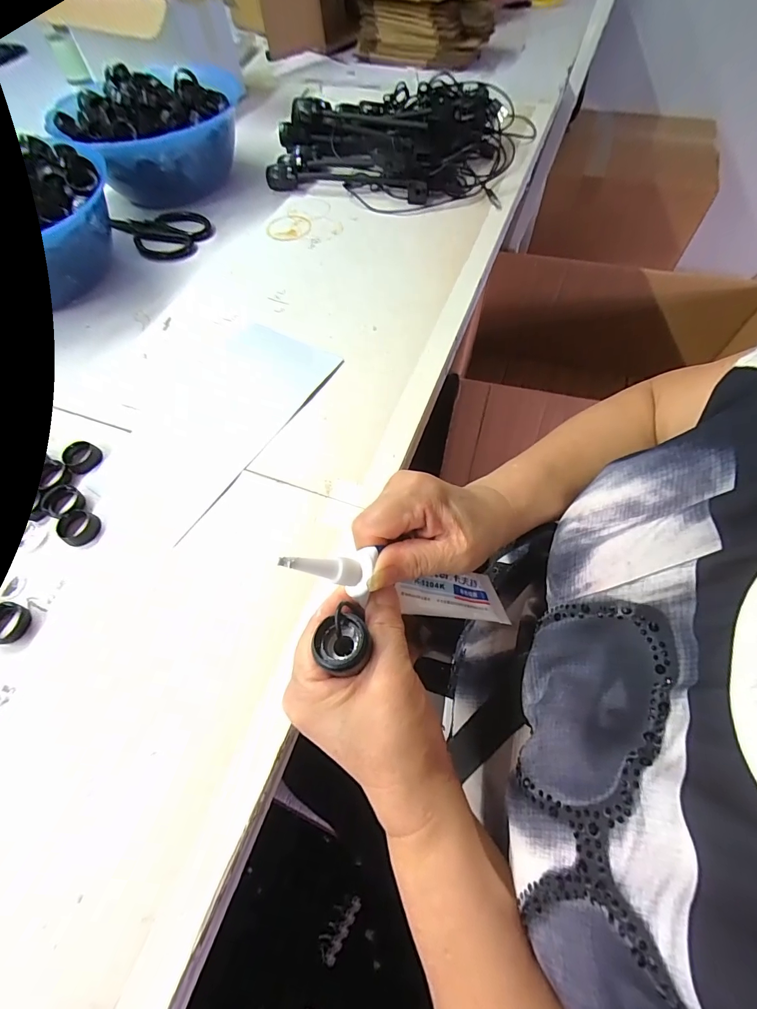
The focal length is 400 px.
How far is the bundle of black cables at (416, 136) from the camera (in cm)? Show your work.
Edge pixels: (279, 142), (535, 129)
True span ≈ 35.9 cm
Span in the image = √((535 − 279)² + (142 − 129)²) = 256 px
Distance = focal length × true span / span in the image = 400 × 35.9 / 256 = 56.1 cm
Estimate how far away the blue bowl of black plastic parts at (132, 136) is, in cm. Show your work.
Edge pixels: (45, 129), (235, 129)
True span ≈ 25.6 cm
Span in the image = 235 − 45 = 190 px
Distance = focal length × true span / span in the image = 400 × 25.6 / 190 = 53.9 cm
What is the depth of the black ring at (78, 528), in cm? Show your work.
Edge pixels: (56, 528), (101, 528)
True span ≈ 3.7 cm
Span in the image = 101 − 56 = 45 px
Distance = focal length × true span / span in the image = 400 × 3.7 / 45 = 32.9 cm
